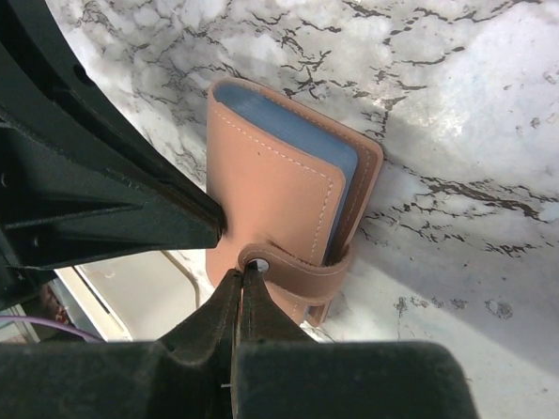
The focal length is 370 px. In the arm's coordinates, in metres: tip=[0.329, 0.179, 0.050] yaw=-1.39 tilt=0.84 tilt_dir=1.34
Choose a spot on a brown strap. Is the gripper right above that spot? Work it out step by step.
Brown strap: pixel (311, 284)
Spot straight below the gripper: (305, 239)
Offset right in the image ≈ 0.023 m
Offset up in the image ≈ 0.002 m
Image right, in the arm's axes = (cos(yaw), sin(yaw)) = (cos(-1.39), sin(-1.39)) = (0.180, -0.984)
Image up, in the arm's axes = (-sin(yaw), cos(yaw)) = (0.984, 0.180)
Move = offset right * image right + offset up * image up = 0.023 * (0.180, -0.984) + 0.002 * (0.984, 0.180) = (0.006, -0.022) m
Target = tip + move = (0.329, 0.179) + (0.006, -0.022) = (0.335, 0.157) m
Distance to move = sqrt(0.006^2 + (-0.022)^2) = 0.023 m
Lined up (within 0.02 m)? 0.023 >= 0.02, so no
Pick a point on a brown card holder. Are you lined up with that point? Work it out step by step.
Brown card holder: pixel (278, 193)
Spot straight below the gripper: (305, 239)
Offset right in the image ≈ 0.009 m (measured parallel to the ground, though from here the point appears left of the landing spot)
Offset up in the image ≈ 0.037 m
Image right, in the arm's axes = (cos(yaw), sin(yaw)) = (cos(-1.39), sin(-1.39)) = (0.180, -0.984)
Image up, in the arm's axes = (-sin(yaw), cos(yaw)) = (0.984, 0.180)
Move = offset right * image right + offset up * image up = 0.009 * (0.180, -0.984) + 0.037 * (0.984, 0.180) = (0.038, -0.002) m
Target = tip + move = (0.329, 0.179) + (0.038, -0.002) = (0.367, 0.177) m
Distance to move = sqrt(0.038^2 + (-0.002)^2) = 0.038 m
Lined up (within 0.02 m)? 0.038 >= 0.02, so no
